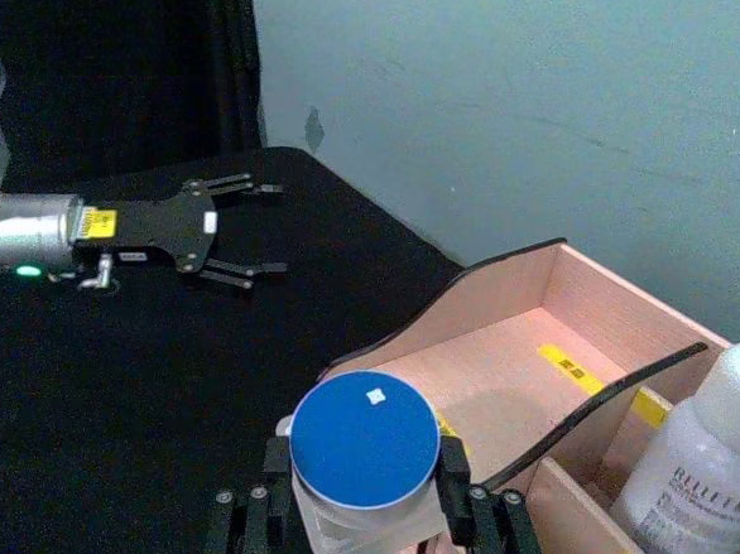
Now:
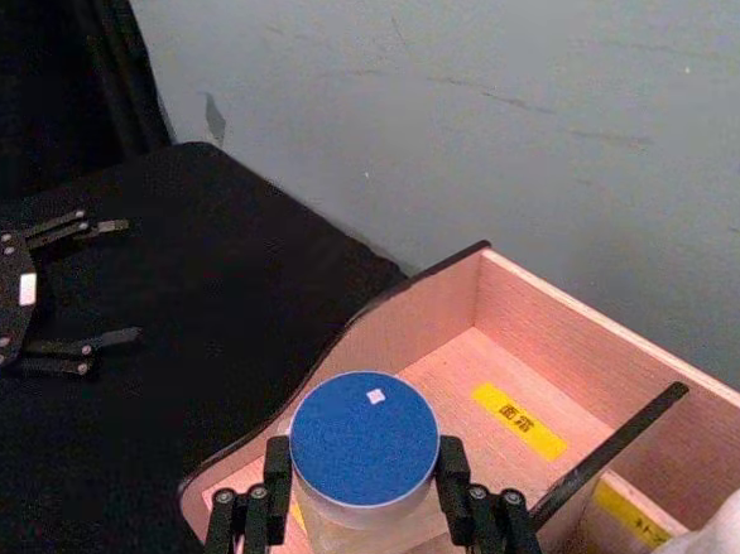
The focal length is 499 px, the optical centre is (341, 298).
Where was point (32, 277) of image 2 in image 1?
[213, 214]
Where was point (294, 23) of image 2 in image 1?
[413, 59]
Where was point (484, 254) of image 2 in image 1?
[561, 246]
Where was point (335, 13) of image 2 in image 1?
[453, 56]
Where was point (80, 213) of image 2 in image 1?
[246, 176]
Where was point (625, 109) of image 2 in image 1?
[683, 154]
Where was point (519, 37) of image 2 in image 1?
[607, 93]
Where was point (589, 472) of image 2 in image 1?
[632, 381]
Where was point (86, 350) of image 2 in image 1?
[249, 272]
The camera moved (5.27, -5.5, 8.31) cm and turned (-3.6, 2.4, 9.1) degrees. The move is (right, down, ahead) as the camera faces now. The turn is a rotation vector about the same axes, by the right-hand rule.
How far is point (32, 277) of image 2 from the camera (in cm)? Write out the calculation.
In image 1: (213, 214)
Lens distortion: small
Without the rotation = (213, 214) rotated by (3.6, -2.4, -9.1) degrees = (174, 204)
Parallax in x = 174 − 32 = 142 px
Pixels from centre = 174 − 341 = -167 px
Depth = (focal length × move right − pixels from centre × move ahead) ÷ parallax = (499 × 5.27 − (-167) × 8.31) ÷ 142 = (2629.73 − (-1387.77)) ÷ 142 = 4017.5 ÷ 142 = 28.3 cm
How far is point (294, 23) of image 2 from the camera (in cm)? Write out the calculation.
In image 1: (413, 59)
Lens distortion: small
Without the rotation = (413, 59) rotated by (3.6, -2.4, -9.1) degrees = (352, 13)
Parallax in x = 352 − 294 = 58 px
Pixels from centre = 352 − 341 = 11 px
Depth = (focal length × move right − pixels from centre × move ahead) ÷ parallax = (499 × 5.27 − 11 × 8.31) ÷ 58 = (2629.73 − 91.41) ÷ 58 = 2538.32 ÷ 58 = 43.8 cm
